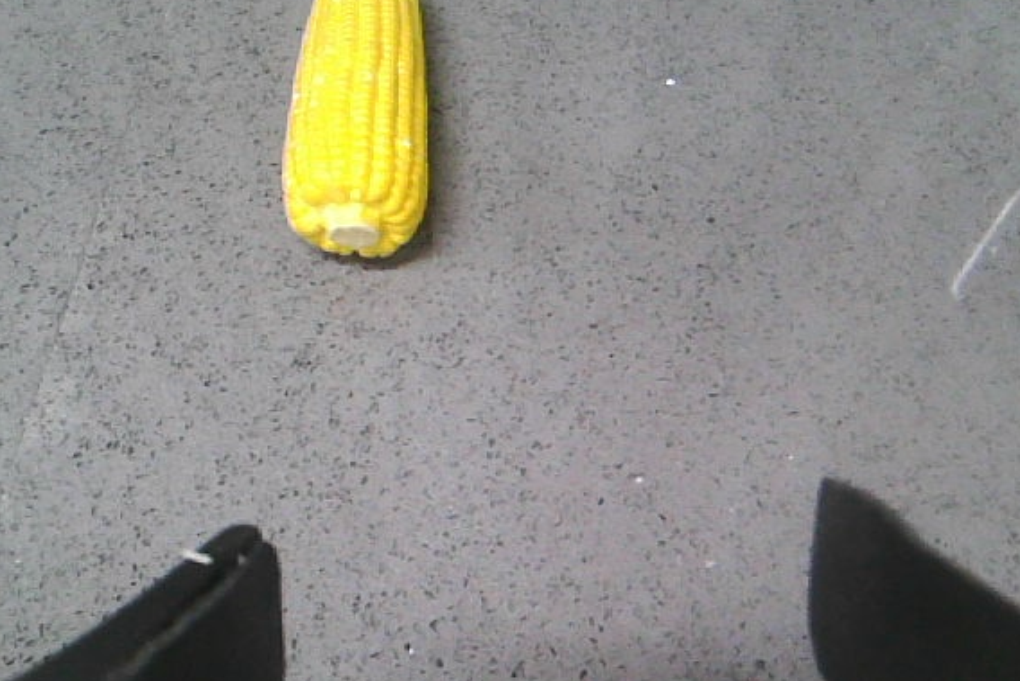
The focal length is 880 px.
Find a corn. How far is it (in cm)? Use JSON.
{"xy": [354, 162], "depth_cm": 30.3}
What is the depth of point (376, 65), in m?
0.330
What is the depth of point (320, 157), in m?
0.305
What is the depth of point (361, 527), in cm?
27.7
